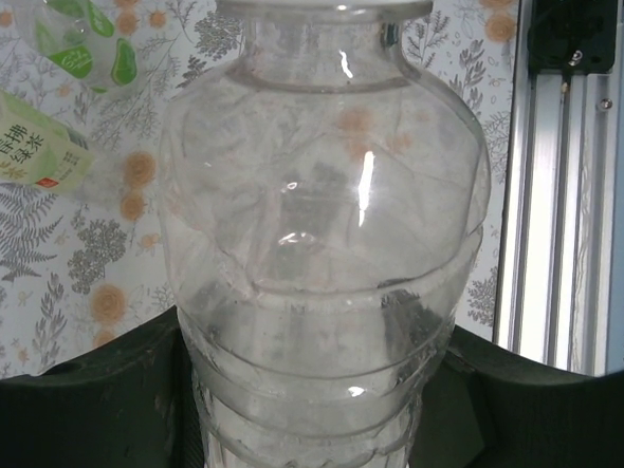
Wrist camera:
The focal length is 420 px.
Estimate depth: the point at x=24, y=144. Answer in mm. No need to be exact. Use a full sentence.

Seen from the camera, the point at x=24, y=144 lies at a depth of 299 millimeters.

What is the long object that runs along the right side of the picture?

It is a silver metal rail with a black fitting at its upper end.

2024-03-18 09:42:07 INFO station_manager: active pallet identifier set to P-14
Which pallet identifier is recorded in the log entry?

The recorded pallet identifier is P-14.

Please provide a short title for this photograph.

Clear Container Above a Floral Surface

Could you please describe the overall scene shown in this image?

A large transparent container with ridged lower sides fills the centre of the view, with dark gripper parts on either side of its lower portion. Behind it is a pale surface patterned with grey plants and orange flowers, with green-labelled items at the left. A silver metal rail with a black fitting runs along the right side.

